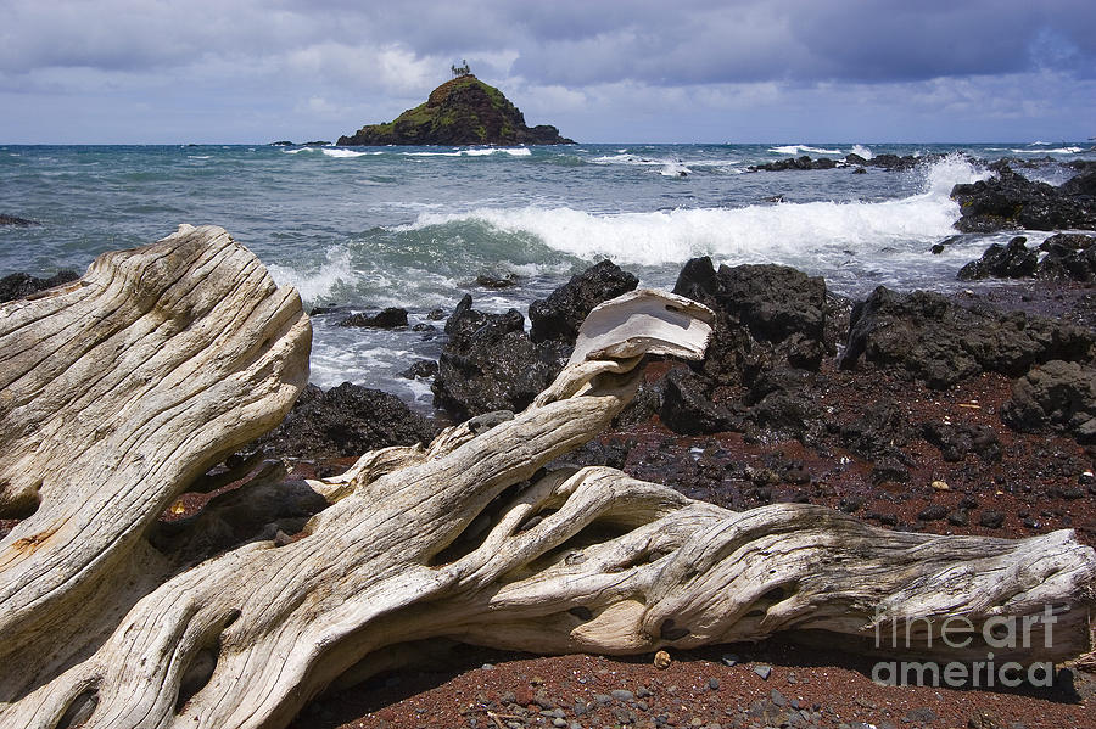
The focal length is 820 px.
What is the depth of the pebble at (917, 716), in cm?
365.6
